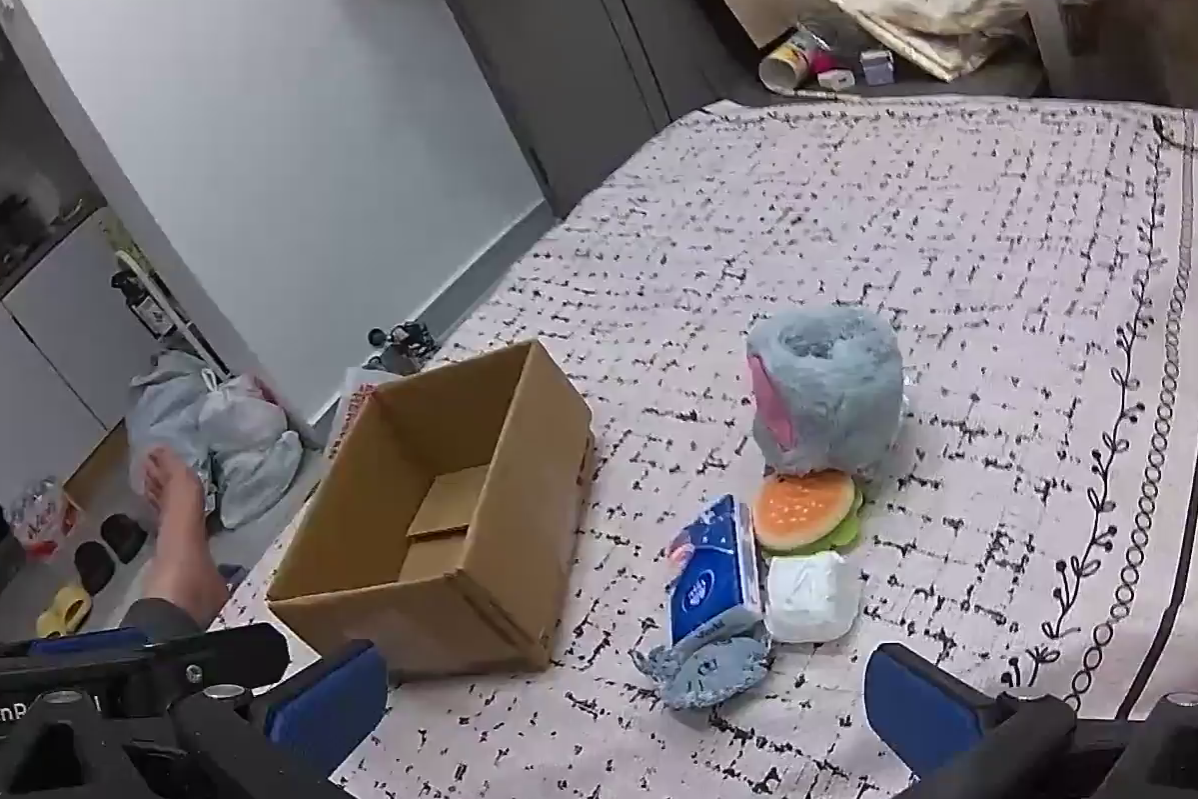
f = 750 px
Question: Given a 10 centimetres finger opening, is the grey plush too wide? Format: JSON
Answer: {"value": false}

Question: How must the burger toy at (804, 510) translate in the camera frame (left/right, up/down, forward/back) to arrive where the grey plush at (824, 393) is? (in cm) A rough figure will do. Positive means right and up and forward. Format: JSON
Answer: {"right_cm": 0, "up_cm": 6, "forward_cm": -2}

